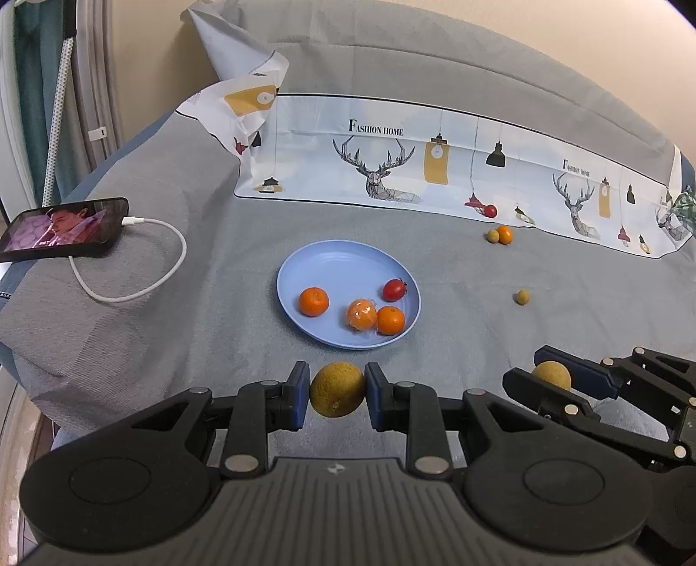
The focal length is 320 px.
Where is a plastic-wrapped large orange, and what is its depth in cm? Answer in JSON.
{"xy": [361, 315], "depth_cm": 38.6}
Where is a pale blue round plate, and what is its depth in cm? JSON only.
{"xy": [349, 270], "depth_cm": 47.5}
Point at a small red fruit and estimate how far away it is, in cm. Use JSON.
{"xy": [395, 289], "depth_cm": 43.9}
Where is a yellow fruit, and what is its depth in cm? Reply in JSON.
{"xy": [337, 390], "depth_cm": 12.3}
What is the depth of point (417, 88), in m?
0.605
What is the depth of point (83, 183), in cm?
29.5
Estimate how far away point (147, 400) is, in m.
0.231
